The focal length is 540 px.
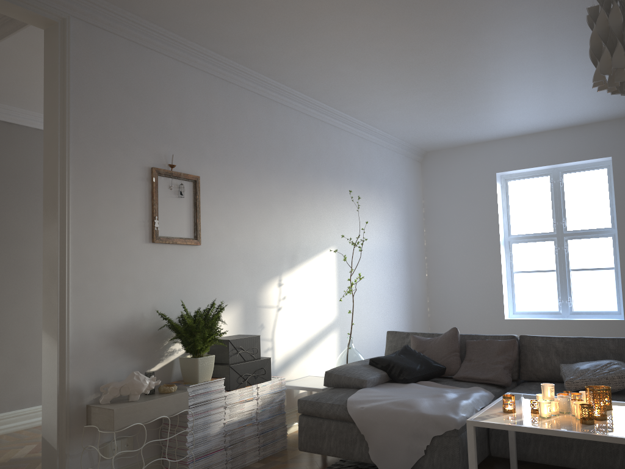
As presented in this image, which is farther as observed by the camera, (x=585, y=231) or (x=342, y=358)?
(x=585, y=231)

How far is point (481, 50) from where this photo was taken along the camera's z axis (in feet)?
12.7

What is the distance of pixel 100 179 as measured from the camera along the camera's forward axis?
3.05 meters

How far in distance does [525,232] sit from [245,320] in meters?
3.93

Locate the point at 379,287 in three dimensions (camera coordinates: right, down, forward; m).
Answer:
(0.72, 0.48, 5.75)

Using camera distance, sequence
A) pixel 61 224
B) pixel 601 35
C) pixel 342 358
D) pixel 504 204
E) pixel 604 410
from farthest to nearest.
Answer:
1. pixel 504 204
2. pixel 342 358
3. pixel 61 224
4. pixel 604 410
5. pixel 601 35

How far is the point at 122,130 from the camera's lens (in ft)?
10.5

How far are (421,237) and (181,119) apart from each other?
13.0 ft

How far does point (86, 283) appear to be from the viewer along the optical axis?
294 cm

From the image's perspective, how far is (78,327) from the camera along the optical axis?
2.88 meters

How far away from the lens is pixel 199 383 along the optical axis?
323 centimetres

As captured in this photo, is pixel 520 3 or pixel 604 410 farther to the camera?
pixel 520 3

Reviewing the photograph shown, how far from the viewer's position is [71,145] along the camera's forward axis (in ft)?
9.59

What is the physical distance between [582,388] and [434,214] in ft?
12.3

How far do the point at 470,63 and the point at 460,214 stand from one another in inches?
109

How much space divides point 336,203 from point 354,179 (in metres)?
0.45

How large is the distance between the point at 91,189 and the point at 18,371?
2558 millimetres

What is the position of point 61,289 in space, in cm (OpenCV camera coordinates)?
(-131, 24, 282)

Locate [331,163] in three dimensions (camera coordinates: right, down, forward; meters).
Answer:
(0.18, -0.75, 5.13)

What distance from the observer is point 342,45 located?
3718mm

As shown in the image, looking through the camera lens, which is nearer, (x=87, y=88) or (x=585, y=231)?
(x=87, y=88)

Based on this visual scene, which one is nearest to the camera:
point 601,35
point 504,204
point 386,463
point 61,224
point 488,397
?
point 601,35

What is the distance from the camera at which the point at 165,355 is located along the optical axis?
3341 mm
